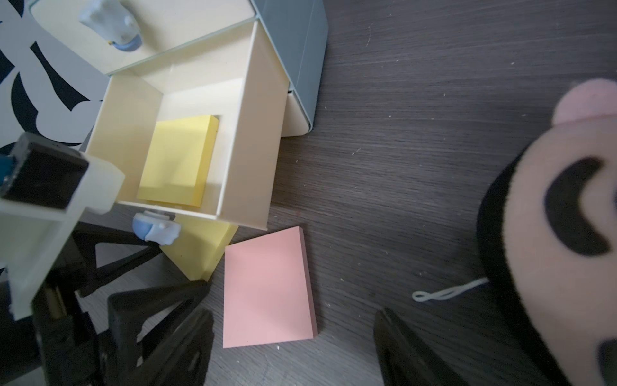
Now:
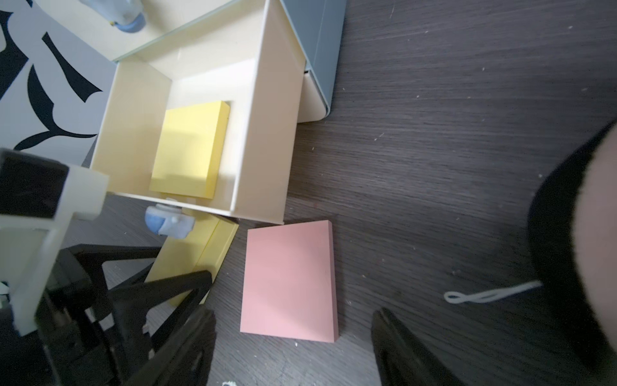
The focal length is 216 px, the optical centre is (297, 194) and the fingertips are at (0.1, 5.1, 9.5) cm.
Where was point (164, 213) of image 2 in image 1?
[152, 219]
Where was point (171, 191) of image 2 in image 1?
[159, 199]
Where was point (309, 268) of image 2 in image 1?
[291, 272]
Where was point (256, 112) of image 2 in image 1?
[243, 126]
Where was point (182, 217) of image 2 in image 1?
[170, 224]
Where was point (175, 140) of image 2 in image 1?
[165, 150]
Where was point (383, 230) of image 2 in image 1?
[359, 237]
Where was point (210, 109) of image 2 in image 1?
[199, 122]
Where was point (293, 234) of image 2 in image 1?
[276, 241]
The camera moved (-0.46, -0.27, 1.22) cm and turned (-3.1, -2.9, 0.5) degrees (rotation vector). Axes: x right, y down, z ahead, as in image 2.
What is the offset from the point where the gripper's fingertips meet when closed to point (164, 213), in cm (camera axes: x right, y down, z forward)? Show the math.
Match in image 1: (152, 219)
Lens distortion: small
Without the rotation = (152, 219) rotated by (3.1, 2.9, -0.5) degrees = (168, 208)
Parallax in y = 208 - 213 = -5 px, too small to triangulate
Depth by eye ≈ 15.1 cm
Right of the camera = (x - centre x) * depth / focal length = (164 - 297) * 15.1 / 216 = -9.3 cm
Down from the camera = (y - centre y) * depth / focal length = (213 - 194) * 15.1 / 216 = 1.3 cm
From the fingertips = (right, down, depth) - fingertips = (-9.3, 1.3, 15.1) - (0.1, 5.1, 9.5) = (-9.4, -3.8, 5.6) cm
If I closed now, would that point be between the fingertips? no
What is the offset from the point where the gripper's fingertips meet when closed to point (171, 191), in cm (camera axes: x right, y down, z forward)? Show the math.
Match in image 1: (159, 199)
Lens distortion: small
Without the rotation = (159, 199) rotated by (3.1, 2.9, -0.5) degrees = (174, 188)
Parallax in x = 174 - 171 = 3 px, too small to triangulate
Depth by eye ≈ 18.4 cm
Right of the camera = (x - centre x) * depth / focal length = (171 - 297) * 18.4 / 216 = -10.7 cm
Down from the camera = (y - centre y) * depth / focal length = (191 - 194) * 18.4 / 216 = -0.3 cm
From the fingertips = (right, down, depth) - fingertips = (-10.7, -0.3, 18.4) - (0.1, 5.1, 9.5) = (-10.8, -5.4, 8.9) cm
If I closed now, would that point be between the fingertips? no
